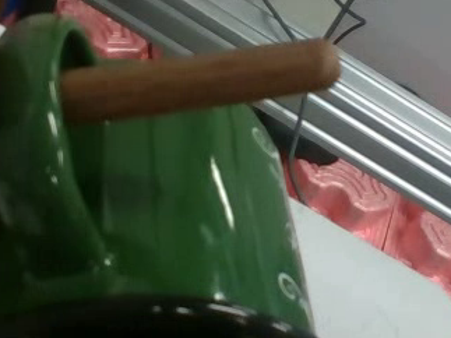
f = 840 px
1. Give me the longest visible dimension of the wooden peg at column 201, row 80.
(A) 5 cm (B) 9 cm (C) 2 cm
A
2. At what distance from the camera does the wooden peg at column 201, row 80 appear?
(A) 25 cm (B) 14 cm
B
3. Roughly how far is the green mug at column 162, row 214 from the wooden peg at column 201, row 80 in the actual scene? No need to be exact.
3 cm.
